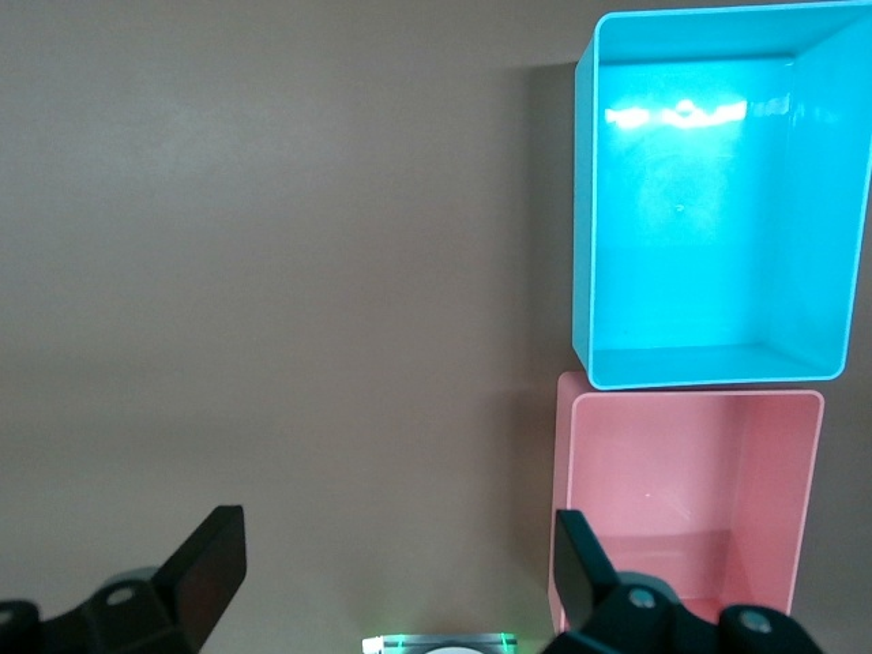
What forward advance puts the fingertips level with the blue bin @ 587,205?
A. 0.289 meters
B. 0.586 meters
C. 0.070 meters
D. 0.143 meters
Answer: A
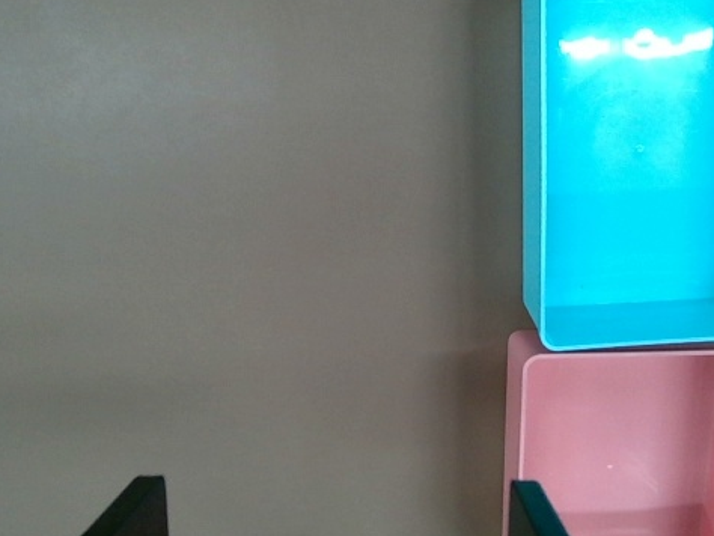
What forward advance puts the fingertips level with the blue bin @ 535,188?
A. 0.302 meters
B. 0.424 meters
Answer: A
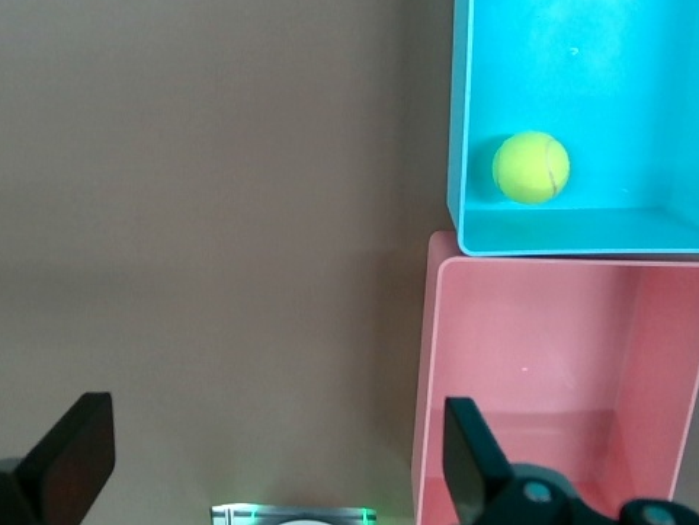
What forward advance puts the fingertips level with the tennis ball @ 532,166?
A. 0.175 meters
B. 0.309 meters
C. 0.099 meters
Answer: B
